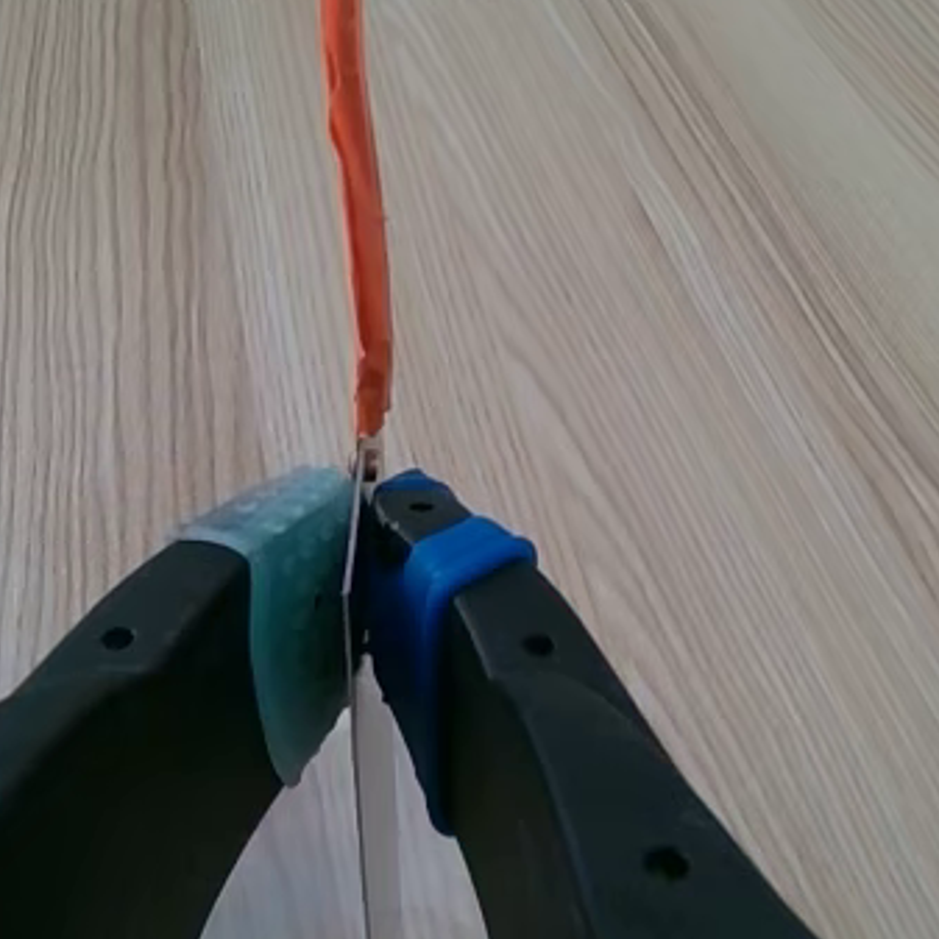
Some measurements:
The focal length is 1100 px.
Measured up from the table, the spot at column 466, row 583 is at 15.7cm.
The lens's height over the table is 24.0cm.
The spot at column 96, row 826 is 16.3cm above the table.
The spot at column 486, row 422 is 0.0cm above the table.
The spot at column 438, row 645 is 15.2cm above the table.
